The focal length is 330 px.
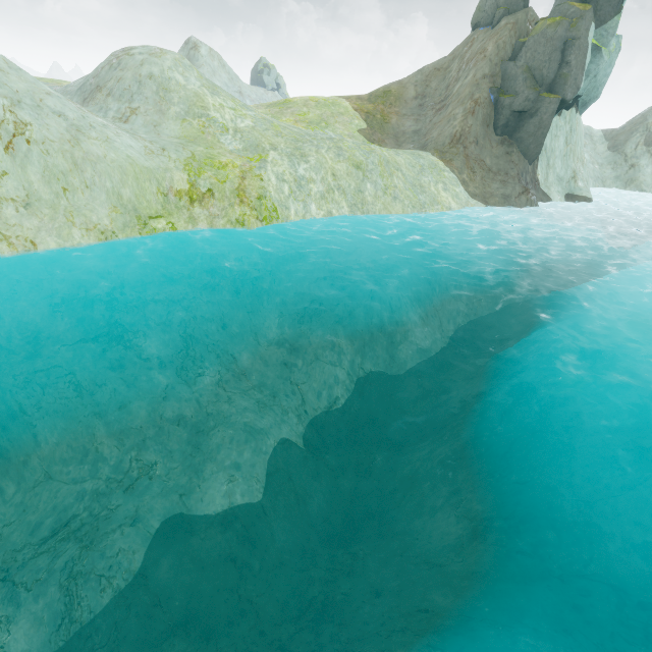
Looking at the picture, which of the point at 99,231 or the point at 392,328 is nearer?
the point at 99,231

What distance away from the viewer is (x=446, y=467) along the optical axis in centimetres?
1213

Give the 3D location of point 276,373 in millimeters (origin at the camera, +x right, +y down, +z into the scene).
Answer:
(-2336, 2240, 15414)

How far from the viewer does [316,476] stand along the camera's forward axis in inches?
557

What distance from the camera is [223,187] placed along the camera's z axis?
17391 millimetres

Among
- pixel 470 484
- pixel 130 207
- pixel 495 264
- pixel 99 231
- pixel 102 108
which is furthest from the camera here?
pixel 495 264

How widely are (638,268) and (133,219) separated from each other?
26.6m

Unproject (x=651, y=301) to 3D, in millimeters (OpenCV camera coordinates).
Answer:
(13986, -1072, 14008)

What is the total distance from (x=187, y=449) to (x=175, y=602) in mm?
4306

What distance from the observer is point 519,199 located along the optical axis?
92.5 feet

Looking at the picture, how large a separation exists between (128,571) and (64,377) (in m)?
6.37

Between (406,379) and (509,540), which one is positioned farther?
(406,379)

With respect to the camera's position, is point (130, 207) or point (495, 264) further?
point (495, 264)

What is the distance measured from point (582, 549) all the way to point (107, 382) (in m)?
14.6

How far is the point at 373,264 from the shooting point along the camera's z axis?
1978 centimetres

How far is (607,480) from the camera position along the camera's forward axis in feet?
26.9

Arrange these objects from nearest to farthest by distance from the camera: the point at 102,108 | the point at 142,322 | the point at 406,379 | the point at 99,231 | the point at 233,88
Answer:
the point at 142,322 < the point at 99,231 < the point at 406,379 < the point at 102,108 < the point at 233,88

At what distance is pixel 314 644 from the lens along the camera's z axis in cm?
975

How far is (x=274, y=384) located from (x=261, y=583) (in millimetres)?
7219

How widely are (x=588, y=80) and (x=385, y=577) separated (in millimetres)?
41591

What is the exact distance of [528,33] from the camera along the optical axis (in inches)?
1191

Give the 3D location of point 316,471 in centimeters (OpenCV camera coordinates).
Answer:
(-42, 635, 1427)

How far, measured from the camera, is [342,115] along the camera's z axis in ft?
104
